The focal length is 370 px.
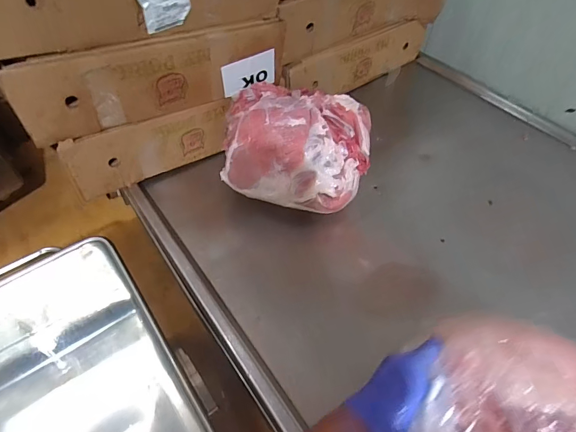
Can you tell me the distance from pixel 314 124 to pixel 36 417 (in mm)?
1311

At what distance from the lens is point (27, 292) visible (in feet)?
3.471

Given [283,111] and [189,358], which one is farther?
[189,358]

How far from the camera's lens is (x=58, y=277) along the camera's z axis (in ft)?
3.625

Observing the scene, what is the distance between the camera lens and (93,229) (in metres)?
1.862

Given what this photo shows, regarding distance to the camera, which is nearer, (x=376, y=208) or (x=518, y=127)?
(x=376, y=208)

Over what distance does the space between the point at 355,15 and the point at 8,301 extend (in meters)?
1.258

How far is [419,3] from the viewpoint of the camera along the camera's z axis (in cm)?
115.3

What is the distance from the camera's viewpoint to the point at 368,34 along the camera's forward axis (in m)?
1.128

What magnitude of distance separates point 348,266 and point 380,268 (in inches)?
2.98

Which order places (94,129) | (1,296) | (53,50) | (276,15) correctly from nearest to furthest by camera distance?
(53,50) → (94,129) → (276,15) → (1,296)

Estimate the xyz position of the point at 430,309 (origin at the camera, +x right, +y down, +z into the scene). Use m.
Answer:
(0.293, 0.194, 0.782)

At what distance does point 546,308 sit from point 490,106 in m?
0.612

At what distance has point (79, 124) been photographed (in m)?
0.757

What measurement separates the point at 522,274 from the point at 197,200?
848 millimetres

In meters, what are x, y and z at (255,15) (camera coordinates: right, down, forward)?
(-0.073, -0.442, 0.827)

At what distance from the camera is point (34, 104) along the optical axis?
690 mm

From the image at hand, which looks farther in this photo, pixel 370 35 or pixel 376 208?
pixel 370 35

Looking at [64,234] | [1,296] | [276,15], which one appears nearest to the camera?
[276,15]

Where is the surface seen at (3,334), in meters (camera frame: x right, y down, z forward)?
(-0.813, 0.340, 1.052)

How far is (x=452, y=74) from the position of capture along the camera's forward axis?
1.304m

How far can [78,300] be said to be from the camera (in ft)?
3.845

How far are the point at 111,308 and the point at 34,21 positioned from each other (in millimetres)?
922
